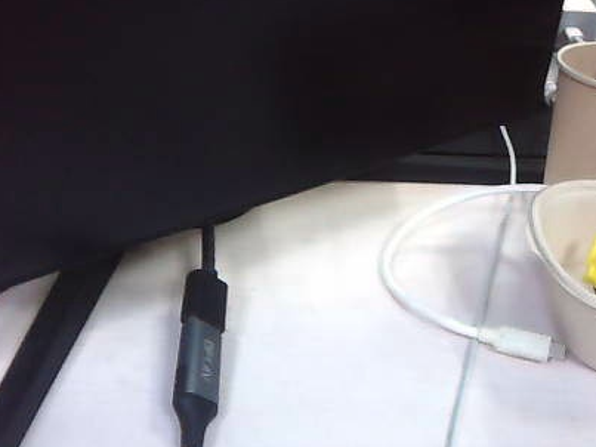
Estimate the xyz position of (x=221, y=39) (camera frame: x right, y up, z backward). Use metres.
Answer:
(-0.029, 0.071, -0.267)

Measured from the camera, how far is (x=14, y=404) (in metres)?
0.275

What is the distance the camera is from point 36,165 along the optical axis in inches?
10.12

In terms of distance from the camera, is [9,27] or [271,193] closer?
[9,27]

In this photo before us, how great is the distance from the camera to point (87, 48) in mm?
244

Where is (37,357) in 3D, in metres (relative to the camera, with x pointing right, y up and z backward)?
(-0.110, -0.057, -0.297)

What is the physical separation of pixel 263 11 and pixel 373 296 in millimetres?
145

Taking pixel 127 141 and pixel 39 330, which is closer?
pixel 127 141

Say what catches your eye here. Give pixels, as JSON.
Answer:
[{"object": "white cable", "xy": [515, 342]}]

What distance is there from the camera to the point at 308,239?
375mm

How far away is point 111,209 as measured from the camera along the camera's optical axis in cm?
28.4

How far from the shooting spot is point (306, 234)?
0.379 meters

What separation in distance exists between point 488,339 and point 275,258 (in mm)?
121

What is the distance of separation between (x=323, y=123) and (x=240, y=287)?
0.092 m

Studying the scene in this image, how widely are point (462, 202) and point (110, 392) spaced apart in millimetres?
233

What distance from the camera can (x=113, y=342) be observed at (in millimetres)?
307

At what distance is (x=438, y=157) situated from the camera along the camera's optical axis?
0.435 metres

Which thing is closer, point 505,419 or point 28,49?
point 28,49
